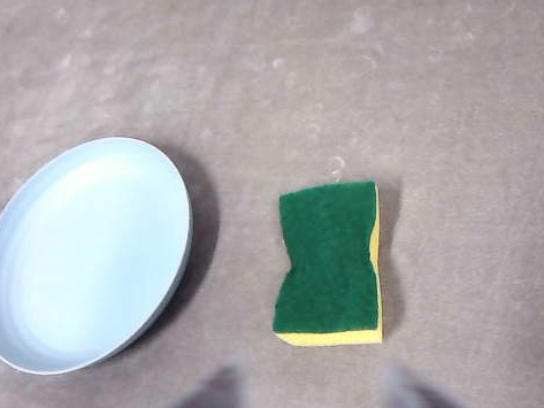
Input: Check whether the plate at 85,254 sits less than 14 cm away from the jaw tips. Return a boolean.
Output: false
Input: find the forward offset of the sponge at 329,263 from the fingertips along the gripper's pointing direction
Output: It's 7.3 in.
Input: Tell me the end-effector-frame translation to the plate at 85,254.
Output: The TCP reaches the plate at 85,254 after a tool-frame translation of 7.4 in to the left, 2.7 in down and 11.5 in forward.
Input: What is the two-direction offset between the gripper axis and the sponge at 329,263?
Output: Shift 0.4 in to the right and 1.5 in down.
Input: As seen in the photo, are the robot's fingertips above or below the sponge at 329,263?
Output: In the photo, the robot's fingertips are below the sponge at 329,263.
